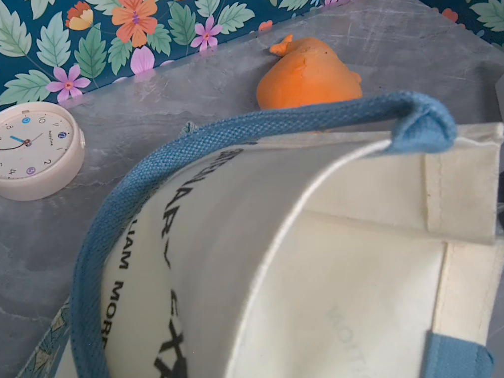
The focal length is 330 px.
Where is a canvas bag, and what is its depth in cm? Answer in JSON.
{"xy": [344, 291], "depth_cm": 20.5}
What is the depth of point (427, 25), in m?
0.641
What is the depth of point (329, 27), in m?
0.630
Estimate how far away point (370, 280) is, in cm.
20.5
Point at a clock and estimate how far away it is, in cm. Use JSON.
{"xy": [29, 144], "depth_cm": 41.7}
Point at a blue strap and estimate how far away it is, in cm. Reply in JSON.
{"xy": [460, 362], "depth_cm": 19.4}
